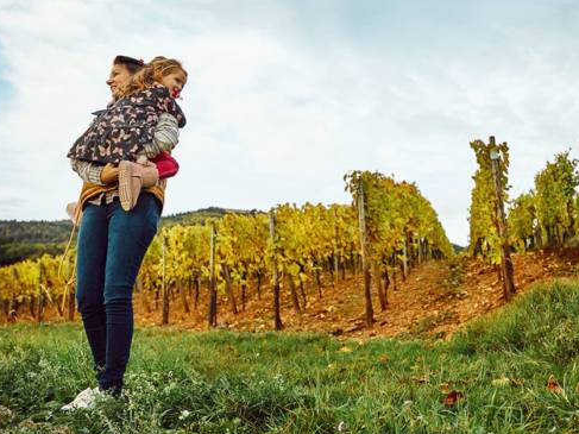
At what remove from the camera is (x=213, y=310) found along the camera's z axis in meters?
18.0

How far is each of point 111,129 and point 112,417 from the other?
154 centimetres

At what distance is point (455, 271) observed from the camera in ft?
55.3

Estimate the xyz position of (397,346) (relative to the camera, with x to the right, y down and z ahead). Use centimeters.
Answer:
(146, 175, 652)

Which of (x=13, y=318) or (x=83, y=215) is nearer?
(x=83, y=215)

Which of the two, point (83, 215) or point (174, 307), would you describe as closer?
point (83, 215)

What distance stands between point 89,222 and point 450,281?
1405 cm

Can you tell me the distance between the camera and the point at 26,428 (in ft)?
6.19

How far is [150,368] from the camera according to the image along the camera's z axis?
3263mm

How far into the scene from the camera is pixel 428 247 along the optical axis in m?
31.6

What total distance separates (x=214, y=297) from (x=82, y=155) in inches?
629

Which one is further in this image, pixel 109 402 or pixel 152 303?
pixel 152 303

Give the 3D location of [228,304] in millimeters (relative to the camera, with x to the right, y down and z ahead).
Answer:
(-2996, 4335, 23901)

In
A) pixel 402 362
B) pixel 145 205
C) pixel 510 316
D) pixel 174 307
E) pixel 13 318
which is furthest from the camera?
pixel 13 318

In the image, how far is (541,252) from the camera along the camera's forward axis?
15214 millimetres

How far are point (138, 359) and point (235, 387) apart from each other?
185 cm

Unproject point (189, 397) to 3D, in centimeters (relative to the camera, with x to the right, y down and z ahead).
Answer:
(-44, 80, 214)

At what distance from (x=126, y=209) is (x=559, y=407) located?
83.9 inches

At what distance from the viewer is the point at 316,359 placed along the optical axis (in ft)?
17.5

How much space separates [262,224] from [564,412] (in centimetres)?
1954

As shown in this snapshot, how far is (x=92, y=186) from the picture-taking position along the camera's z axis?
282 centimetres

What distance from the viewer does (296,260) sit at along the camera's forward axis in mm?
19358

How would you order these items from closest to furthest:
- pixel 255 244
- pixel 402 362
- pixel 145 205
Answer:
pixel 145 205
pixel 402 362
pixel 255 244
